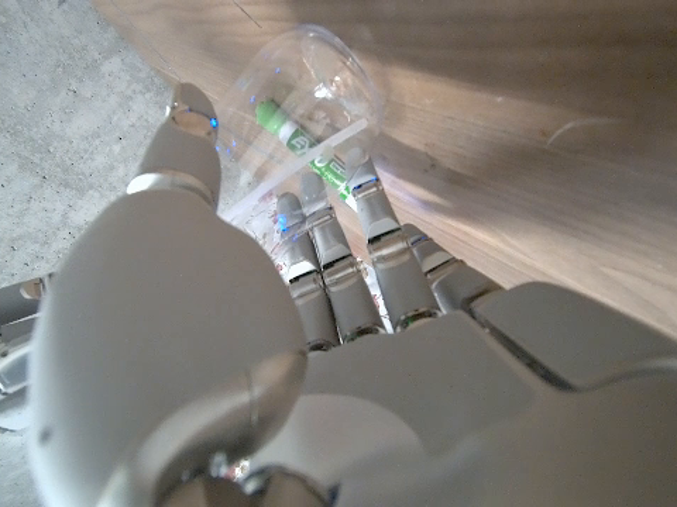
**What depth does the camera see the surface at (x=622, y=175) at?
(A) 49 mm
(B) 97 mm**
(B) 97 mm

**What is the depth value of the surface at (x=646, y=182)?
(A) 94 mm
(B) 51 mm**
(A) 94 mm

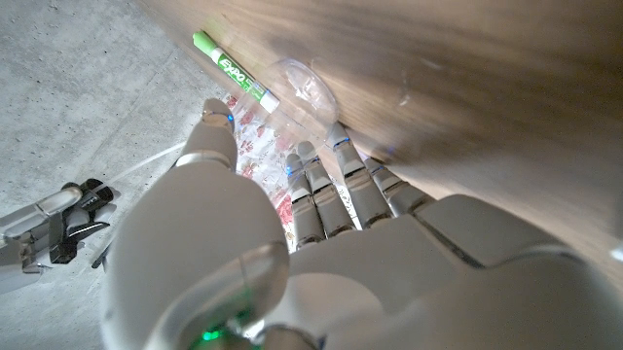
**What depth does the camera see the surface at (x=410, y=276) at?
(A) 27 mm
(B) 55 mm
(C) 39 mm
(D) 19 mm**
(B) 55 mm

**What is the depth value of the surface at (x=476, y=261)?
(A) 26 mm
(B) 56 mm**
(B) 56 mm

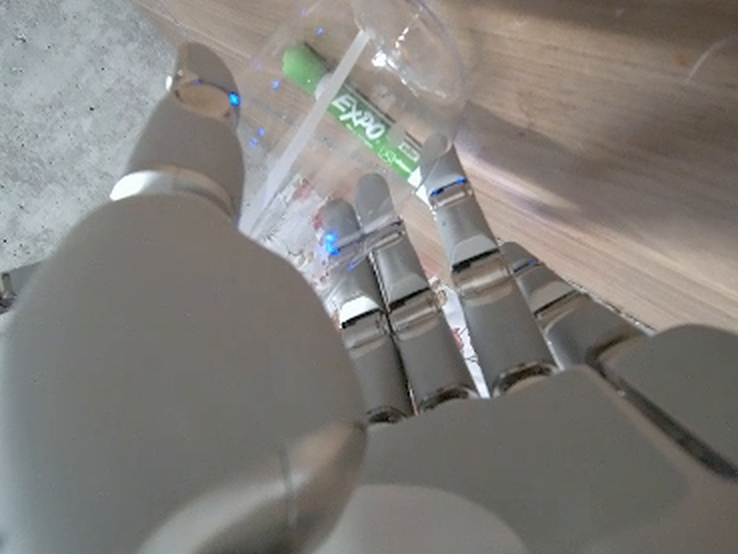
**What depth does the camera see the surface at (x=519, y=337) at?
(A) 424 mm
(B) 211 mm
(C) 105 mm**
(C) 105 mm

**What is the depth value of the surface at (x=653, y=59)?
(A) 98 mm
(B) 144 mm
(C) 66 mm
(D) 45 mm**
(A) 98 mm

